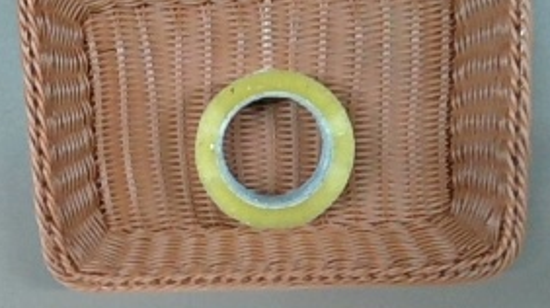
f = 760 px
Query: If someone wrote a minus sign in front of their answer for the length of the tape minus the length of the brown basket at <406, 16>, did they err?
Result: no
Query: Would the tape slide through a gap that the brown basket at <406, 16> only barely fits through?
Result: yes
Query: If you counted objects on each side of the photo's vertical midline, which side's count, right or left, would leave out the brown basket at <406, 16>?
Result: left
